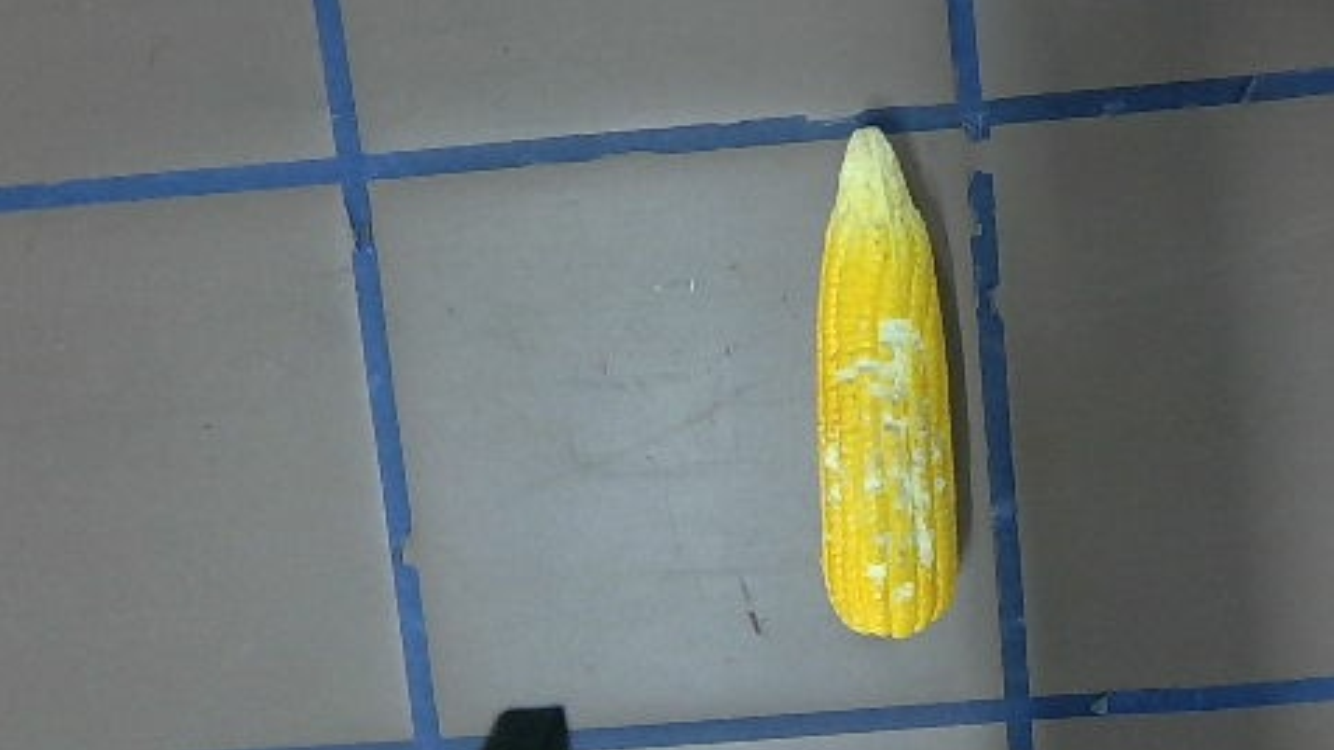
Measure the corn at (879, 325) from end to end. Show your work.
Physical size ≈ 17.9 cm
Edge pixels: (871, 129), (894, 635)
Size in the image = sqrt((894 - 871)^2 + (635 - 129)^2) = 507 px
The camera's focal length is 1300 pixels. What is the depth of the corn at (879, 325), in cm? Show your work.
Depth = focal length * physical size / size in the image = 1300 * 17.9 / 507 = 45.9 cm
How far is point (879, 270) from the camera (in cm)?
44.7
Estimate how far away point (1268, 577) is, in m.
0.50
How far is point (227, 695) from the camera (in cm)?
52.1
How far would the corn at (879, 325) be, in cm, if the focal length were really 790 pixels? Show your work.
Depth = focal length * physical size / size in the image = 790 * 17.9 / 507 = 27.9 cm
